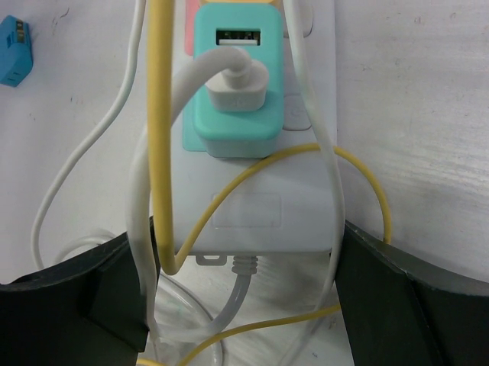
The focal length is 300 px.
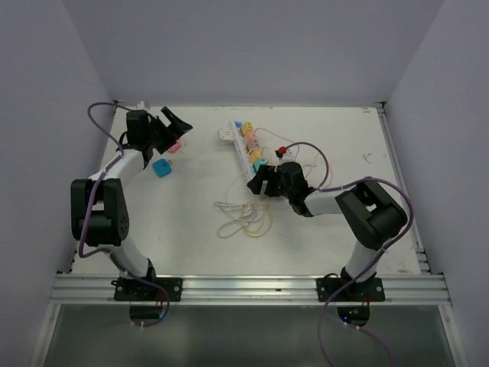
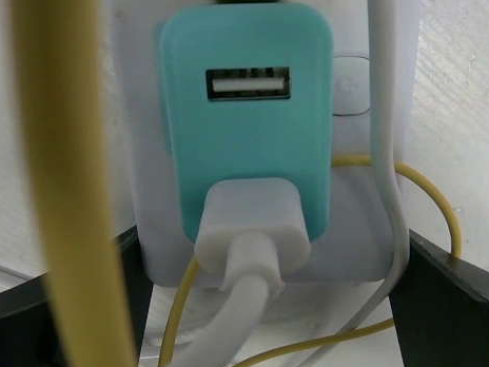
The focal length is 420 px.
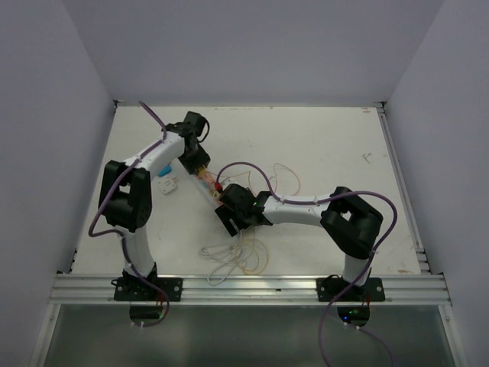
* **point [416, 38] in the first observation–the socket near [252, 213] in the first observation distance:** 110 millimetres
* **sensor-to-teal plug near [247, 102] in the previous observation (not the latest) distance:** 93 millimetres
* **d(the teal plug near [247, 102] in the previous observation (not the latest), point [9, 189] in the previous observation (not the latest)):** 93 millimetres
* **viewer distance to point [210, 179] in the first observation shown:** 115 millimetres
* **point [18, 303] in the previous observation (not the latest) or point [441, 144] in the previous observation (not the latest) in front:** point [18, 303] in the previous observation (not the latest)
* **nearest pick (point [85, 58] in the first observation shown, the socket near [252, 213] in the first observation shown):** the socket near [252, 213] in the first observation shown
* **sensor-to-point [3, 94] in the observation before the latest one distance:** 129 millimetres
